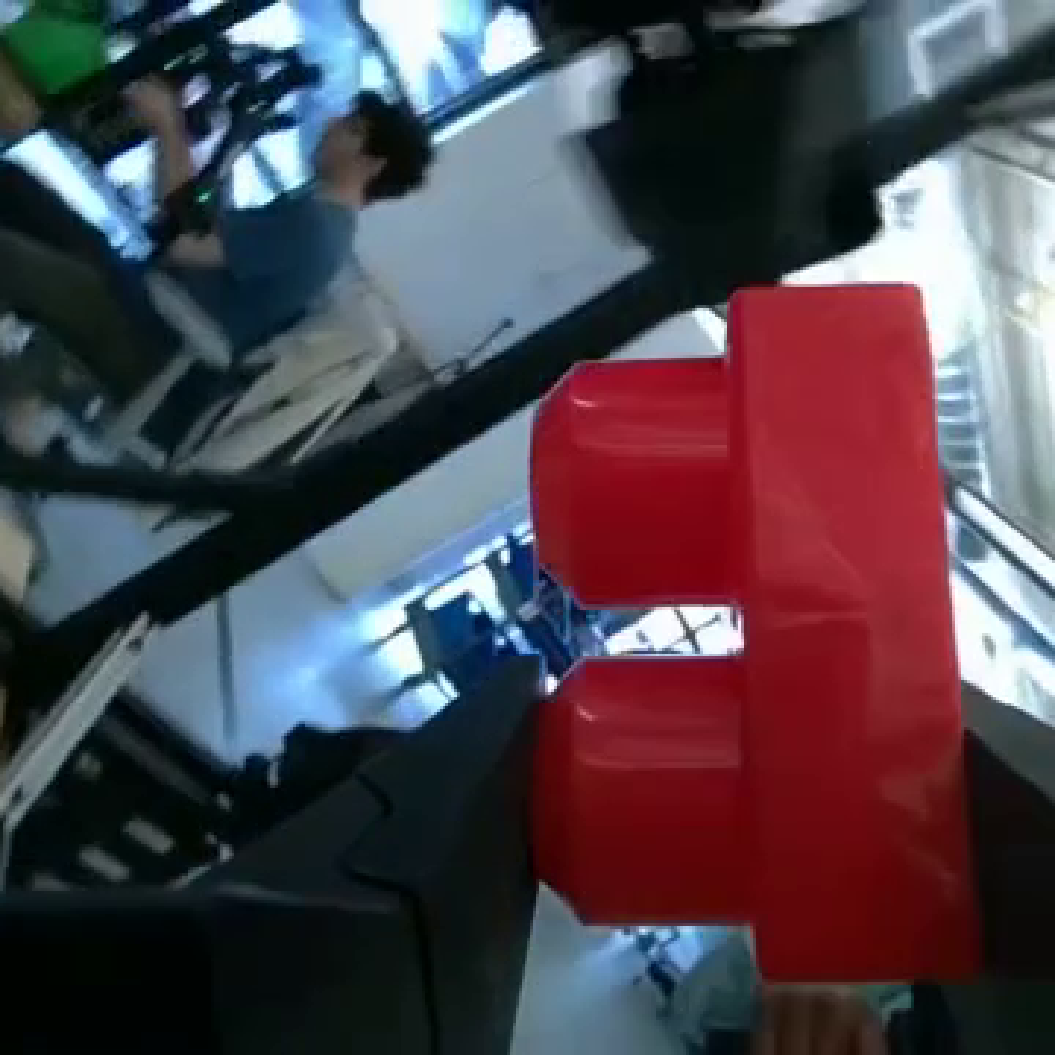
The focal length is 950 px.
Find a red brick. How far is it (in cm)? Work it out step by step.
Position in the image: (757, 634)
Edges: (715, 359), (763, 975)
Size in the image = √((763 − 715)² + (975 − 359)²) = 618 px
Actual size ≈ 5.7 cm
Depth = focal length × actual size ÷ size in the image = 950 × 5.7 ÷ 618 = 8.8 cm
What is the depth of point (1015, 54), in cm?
68.6
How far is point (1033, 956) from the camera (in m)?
0.07
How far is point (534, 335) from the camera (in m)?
0.67
